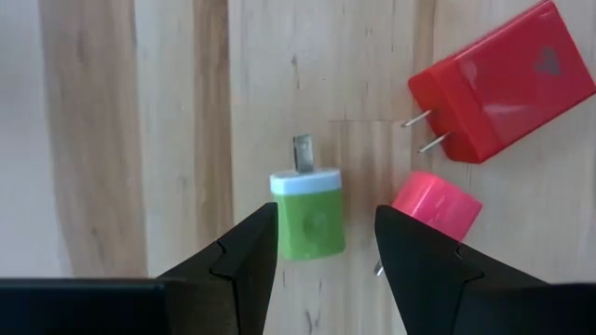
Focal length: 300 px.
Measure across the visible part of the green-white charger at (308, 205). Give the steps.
True span ~ 5.3 cm
Endpoints: (300, 136), (314, 257)
Span in the image = sqrt((314 - 300)**2 + (257 - 136)**2) = 122 px
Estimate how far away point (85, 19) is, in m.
0.14
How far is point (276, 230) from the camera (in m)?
0.10
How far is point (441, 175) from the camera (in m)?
0.15
